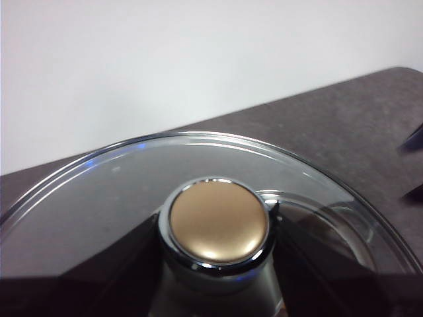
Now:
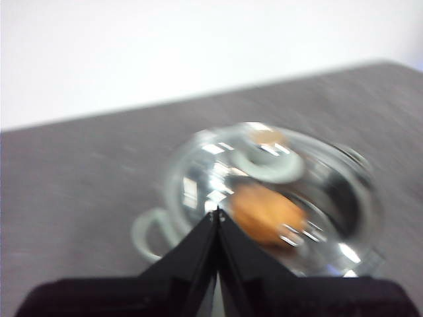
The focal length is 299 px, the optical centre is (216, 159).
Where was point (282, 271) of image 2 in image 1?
on the gripper
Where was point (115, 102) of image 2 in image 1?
hidden
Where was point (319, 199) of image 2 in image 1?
hidden
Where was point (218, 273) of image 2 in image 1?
on the gripper
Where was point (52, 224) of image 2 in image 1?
hidden
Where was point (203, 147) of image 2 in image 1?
hidden
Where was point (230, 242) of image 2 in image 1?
on the gripper
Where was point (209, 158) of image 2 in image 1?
hidden
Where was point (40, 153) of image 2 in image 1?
hidden
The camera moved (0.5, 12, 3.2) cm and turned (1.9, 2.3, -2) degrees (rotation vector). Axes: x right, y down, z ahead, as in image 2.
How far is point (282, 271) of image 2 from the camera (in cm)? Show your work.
In image 1: it moves with the camera, so can't triangulate
Depth ≈ 8.1 cm
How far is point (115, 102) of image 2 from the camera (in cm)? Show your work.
In image 1: hidden, so can't triangulate
Depth ≈ 77.2 cm
